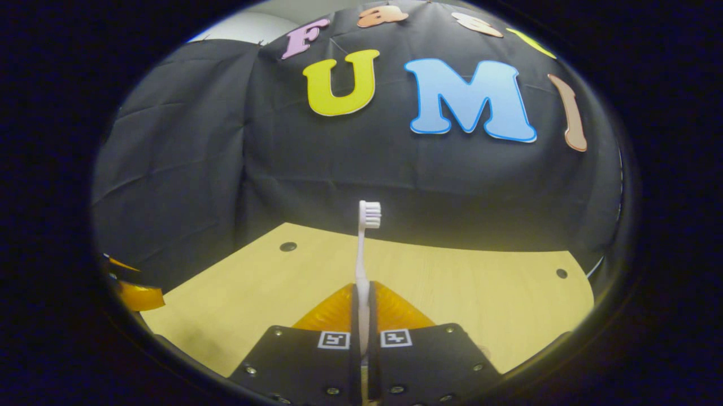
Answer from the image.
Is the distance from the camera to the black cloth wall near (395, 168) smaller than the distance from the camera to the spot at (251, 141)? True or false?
True
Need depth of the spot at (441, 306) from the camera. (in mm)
305 millimetres
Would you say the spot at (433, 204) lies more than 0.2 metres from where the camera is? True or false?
True
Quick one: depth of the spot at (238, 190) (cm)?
76.3 centimetres
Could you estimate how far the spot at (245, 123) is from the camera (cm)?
66.0 centimetres
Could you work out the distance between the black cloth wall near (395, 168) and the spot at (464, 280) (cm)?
38.8 centimetres
